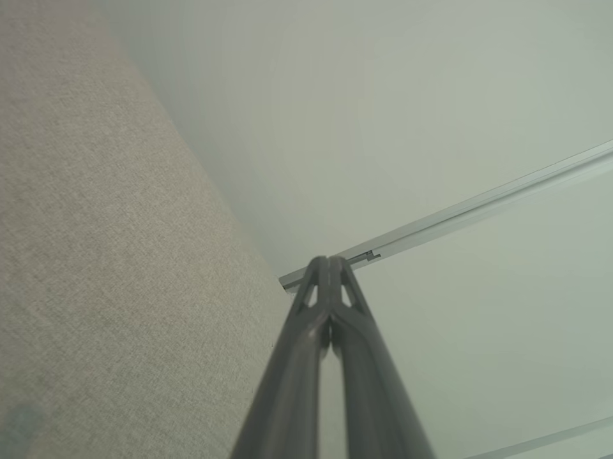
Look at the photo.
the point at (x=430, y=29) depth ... 57 cm
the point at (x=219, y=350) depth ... 26 cm
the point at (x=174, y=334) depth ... 22 cm
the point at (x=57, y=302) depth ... 16 cm
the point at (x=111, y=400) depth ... 16 cm
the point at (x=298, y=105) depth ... 63 cm
